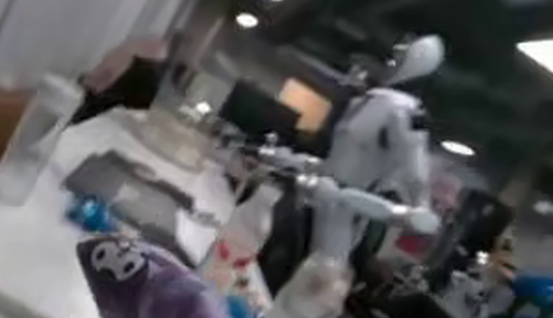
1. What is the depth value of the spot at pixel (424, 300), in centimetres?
About 321.1 centimetres.
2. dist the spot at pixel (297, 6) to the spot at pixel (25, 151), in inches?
About 243.9 inches.
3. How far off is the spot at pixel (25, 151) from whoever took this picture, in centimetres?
About 84.7 centimetres.
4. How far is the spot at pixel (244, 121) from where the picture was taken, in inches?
About 188.8 inches.
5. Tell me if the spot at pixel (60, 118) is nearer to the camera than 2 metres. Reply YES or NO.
YES.
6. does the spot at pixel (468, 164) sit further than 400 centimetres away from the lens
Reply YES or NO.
YES.
